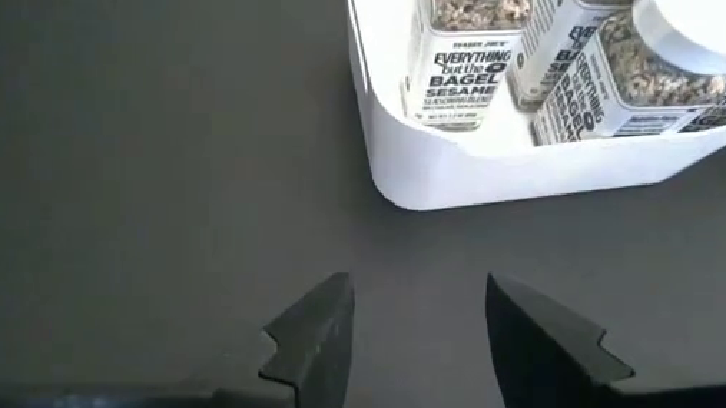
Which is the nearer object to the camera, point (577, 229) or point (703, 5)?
point (703, 5)

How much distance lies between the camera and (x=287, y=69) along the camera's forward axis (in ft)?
0.889

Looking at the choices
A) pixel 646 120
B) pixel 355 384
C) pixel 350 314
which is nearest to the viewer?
pixel 350 314

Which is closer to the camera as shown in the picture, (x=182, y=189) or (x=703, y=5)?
(x=703, y=5)

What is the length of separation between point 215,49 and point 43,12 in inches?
4.20

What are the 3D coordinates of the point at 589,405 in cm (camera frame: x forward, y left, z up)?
(6.2, -3.1, -2.8)

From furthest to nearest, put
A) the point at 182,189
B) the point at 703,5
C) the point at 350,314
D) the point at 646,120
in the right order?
the point at 182,189, the point at 646,120, the point at 703,5, the point at 350,314

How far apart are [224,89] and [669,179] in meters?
0.254

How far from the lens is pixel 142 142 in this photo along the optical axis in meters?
0.242

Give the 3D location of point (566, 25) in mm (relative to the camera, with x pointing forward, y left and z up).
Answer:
(197, -88, 77)

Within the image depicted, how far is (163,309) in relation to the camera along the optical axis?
0.205 meters

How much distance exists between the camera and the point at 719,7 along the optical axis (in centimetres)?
14.7

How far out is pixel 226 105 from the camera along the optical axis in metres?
0.257

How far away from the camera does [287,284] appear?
214 mm

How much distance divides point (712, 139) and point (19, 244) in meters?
0.313

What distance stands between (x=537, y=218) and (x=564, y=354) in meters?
0.179

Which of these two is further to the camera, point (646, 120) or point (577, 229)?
point (577, 229)

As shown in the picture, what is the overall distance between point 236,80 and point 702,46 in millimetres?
217

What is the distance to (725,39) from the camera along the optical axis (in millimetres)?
143

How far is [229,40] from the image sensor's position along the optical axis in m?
0.278

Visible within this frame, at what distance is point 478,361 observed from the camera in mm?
204

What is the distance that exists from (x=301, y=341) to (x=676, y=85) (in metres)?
0.163

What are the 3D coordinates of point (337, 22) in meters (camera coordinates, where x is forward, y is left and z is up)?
(0.291, 0.016, 0.114)
